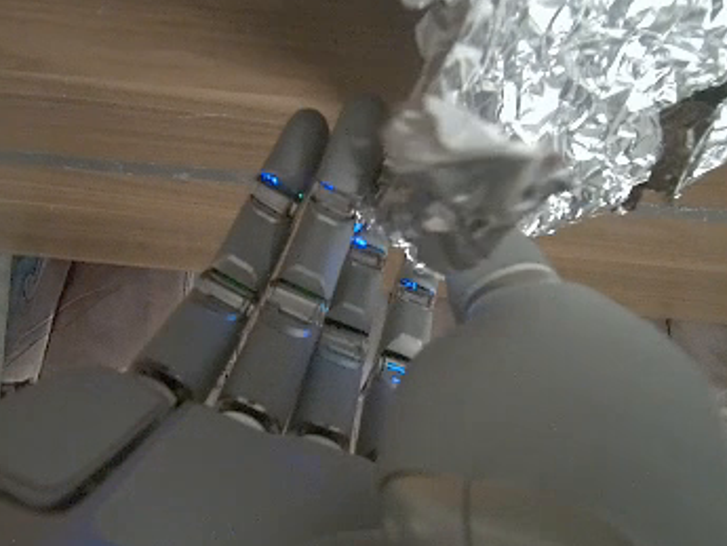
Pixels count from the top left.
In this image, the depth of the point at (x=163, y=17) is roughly 21 centimeters.
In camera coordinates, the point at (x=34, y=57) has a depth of 24 centimeters.
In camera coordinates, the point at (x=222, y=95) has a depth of 25 centimeters.
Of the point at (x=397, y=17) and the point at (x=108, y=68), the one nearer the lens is the point at (x=397, y=17).
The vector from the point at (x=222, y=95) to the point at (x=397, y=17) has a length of 10 centimeters.
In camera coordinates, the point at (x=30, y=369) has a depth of 53 centimeters.
